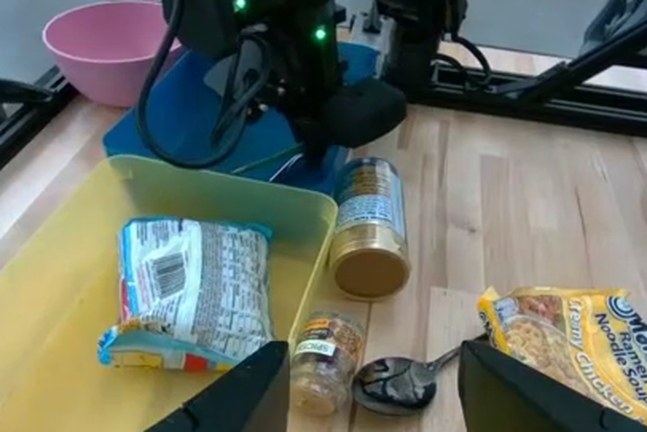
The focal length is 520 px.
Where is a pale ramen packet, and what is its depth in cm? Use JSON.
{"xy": [196, 290], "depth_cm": 32.3}
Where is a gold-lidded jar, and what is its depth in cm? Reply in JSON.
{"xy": [370, 225], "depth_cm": 37.1}
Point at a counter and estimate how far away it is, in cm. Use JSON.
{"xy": [582, 219], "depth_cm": 48.4}
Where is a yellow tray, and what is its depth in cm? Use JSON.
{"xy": [10, 362], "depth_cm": 33.4}
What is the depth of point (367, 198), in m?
0.39
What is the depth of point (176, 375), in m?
0.34
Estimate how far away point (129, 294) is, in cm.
33.0
